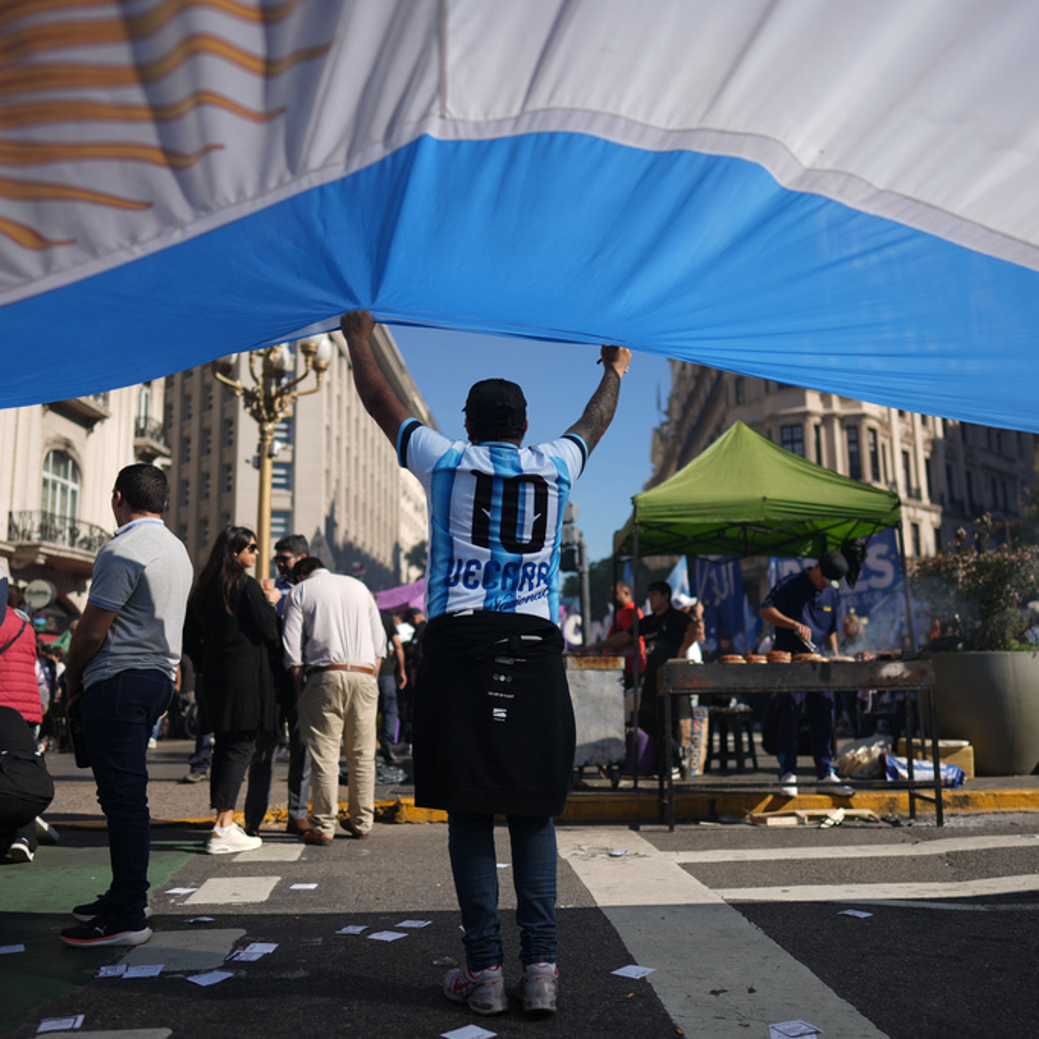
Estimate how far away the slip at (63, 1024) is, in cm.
276.5
